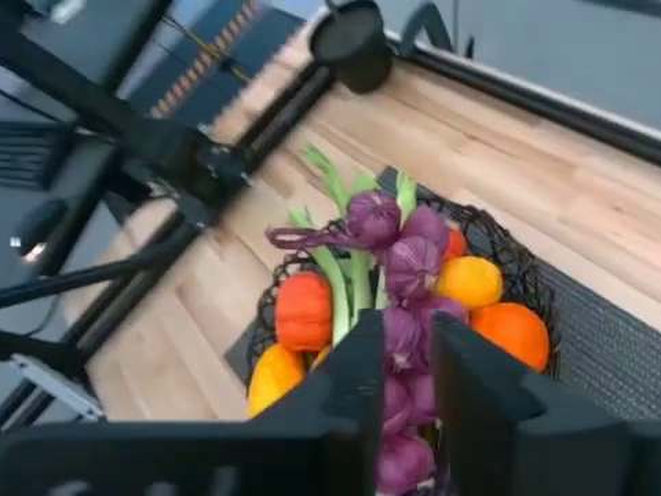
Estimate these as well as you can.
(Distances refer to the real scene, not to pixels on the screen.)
The distance of the point at 33,244 from the point at 227,374 is about 19.5 inches.
From the lens, the point at 405,148 is about 25.4 inches away.
In this image, the depth of the point at 33,244 is roughly 33.9 inches.
The scene depth at the point at 331,22 is 27.4 inches.
Relative to the camera, the point at 320,137 sits at a depth of 29.2 inches.
The distance between the lens and the point at 227,374 is 24.6 inches.
The distance between the camera and the point at 583,80 comes out to 58.3 inches.
The point at 150,143 appears at a camera distance of 25.7 inches.
